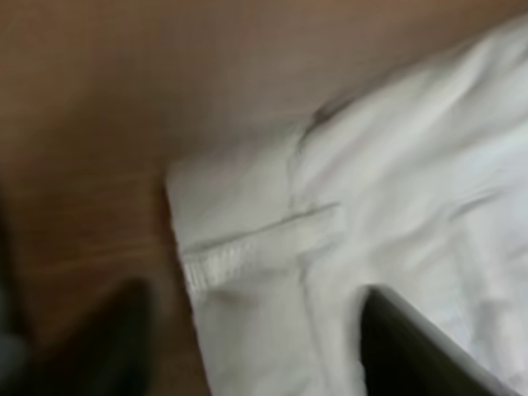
- TCP to the pale cream garment at column 516, row 188 along tool axis: 8.6 cm
- gripper lateral delta to the pale cream garment at column 516, row 188: Right: 9.7 cm
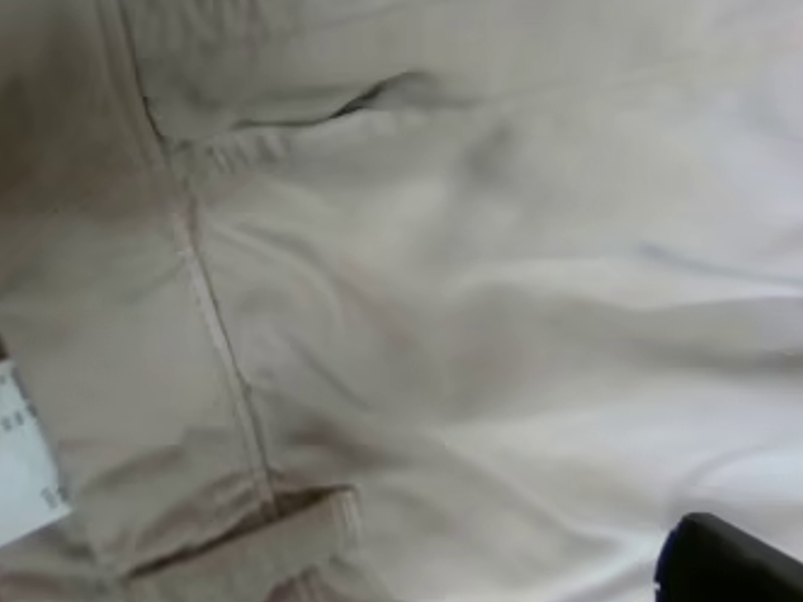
- TCP to the pale cream garment at column 475, row 153 along tool axis: 11.1 cm
- gripper lateral delta to the pale cream garment at column 475, row 153: Right: 4.4 cm
